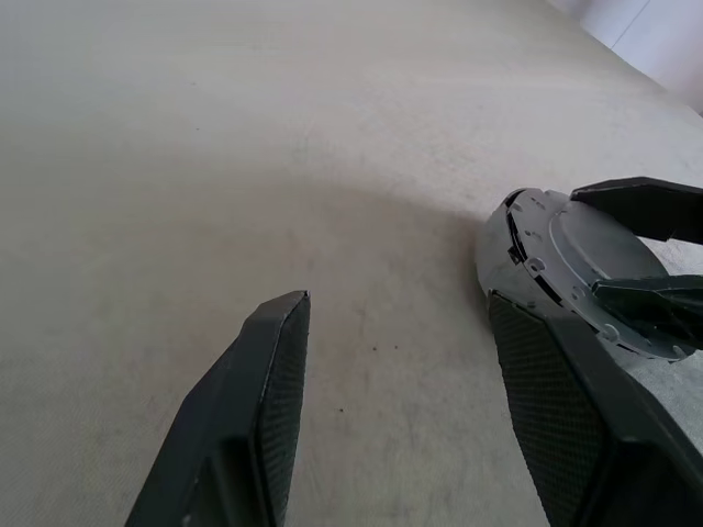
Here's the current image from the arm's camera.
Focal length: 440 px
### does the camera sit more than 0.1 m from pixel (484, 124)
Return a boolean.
true

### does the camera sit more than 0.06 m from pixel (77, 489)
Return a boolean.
true

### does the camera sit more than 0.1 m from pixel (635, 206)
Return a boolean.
true

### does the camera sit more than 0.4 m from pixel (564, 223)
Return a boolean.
false

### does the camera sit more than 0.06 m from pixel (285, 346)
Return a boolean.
true

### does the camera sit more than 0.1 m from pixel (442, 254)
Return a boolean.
true

